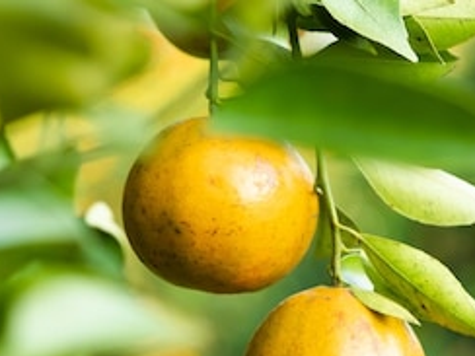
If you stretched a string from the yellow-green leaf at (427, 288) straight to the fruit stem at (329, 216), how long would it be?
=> Around 56 mm
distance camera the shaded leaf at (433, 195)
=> Around 865 mm
